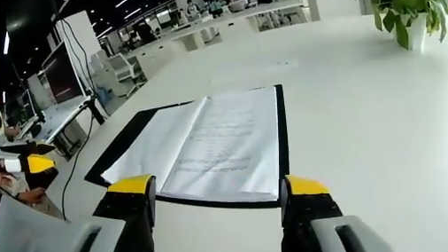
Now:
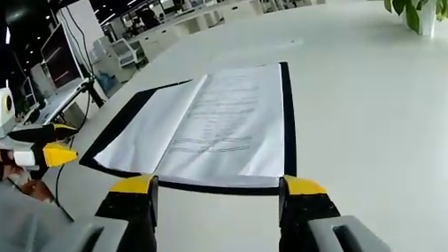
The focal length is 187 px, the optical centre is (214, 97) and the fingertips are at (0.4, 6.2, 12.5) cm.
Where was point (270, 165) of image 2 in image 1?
[267, 183]
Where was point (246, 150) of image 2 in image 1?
[245, 169]
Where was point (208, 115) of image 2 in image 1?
[209, 137]
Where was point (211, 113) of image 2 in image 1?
[212, 135]
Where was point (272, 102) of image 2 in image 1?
[268, 125]
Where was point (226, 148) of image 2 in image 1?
[227, 168]
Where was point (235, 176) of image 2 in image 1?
[236, 192]
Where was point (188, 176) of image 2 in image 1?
[193, 192]
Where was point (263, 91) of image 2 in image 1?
[260, 115]
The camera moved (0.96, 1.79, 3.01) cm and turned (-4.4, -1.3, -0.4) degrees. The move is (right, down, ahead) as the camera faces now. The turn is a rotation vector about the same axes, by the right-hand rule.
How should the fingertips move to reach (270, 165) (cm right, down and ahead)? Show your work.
In image 1: (267, 183)
Lens distortion: too large to triangulate
Depth ≈ 19.8 cm
Right of the camera ≈ 6.4 cm
Down from the camera ≈ 7.8 cm
From the fingertips = (right, down, depth) − fingertips = (6.4, 7.8, 19.8) − (0.4, 6.2, 12.5) = (6.0, 1.6, 7.3) cm
Would closing now pinch that exact spot? no
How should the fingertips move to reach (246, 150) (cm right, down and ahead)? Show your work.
In image 1: (245, 169)
Lens distortion: small
Without the rotation = (245, 169) rotated by (4.4, 1.3, 0.4) degrees = (248, 153)
Shift in y = 153 − 150 = 3 px, too small to triangulate
Depth ≈ 23.1 cm
Right of the camera ≈ 4.2 cm
Down from the camera ≈ 6.7 cm
From the fingertips = (right, down, depth) − fingertips = (4.2, 6.7, 23.1) − (0.4, 6.2, 12.5) = (3.8, 0.5, 10.6) cm
Would closing now pinch that exact spot? no
